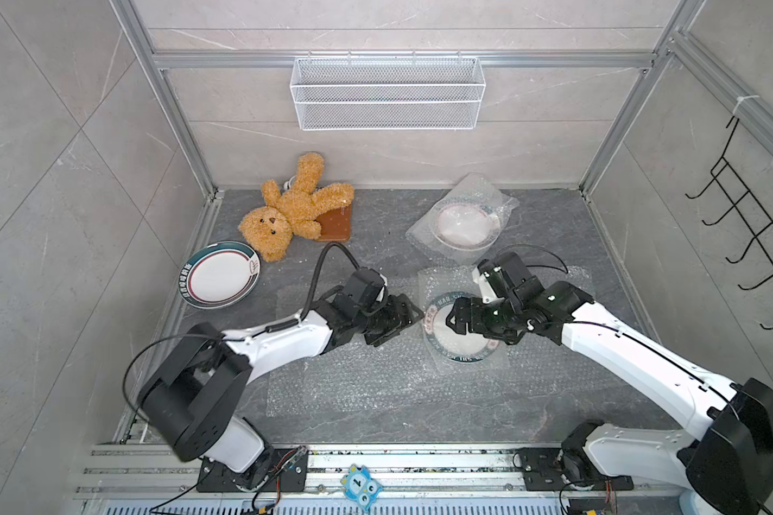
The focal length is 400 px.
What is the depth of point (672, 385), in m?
0.447
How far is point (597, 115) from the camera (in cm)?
107.2
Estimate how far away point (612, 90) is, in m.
1.018
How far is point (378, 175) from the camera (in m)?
1.239
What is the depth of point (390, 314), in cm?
77.5
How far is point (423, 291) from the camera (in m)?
0.940
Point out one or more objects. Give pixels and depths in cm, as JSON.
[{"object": "brown teddy bear", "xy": [269, 231], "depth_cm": 101.9}, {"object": "brown wooden block", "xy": [336, 222], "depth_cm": 110.7}, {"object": "white wire mesh basket", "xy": [429, 99], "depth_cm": 89.6}]
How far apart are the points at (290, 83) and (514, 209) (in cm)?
67.3
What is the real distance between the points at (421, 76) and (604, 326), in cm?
72.5
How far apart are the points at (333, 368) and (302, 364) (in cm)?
7.1
